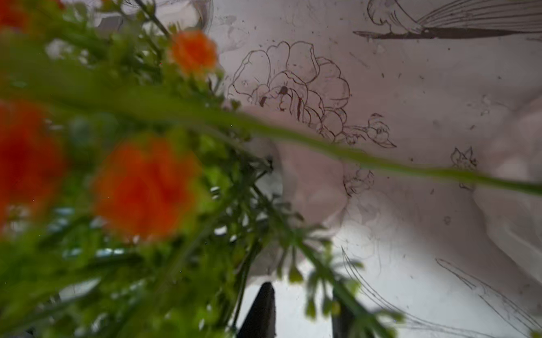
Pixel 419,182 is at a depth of 0.162 m.
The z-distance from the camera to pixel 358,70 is 0.184 m.
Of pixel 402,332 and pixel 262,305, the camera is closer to pixel 262,305.
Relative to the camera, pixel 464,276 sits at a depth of 0.148 m.
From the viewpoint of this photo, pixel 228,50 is 0.239 m away.
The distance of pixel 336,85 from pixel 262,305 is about 0.150 m.
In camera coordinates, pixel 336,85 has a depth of 0.191 m.
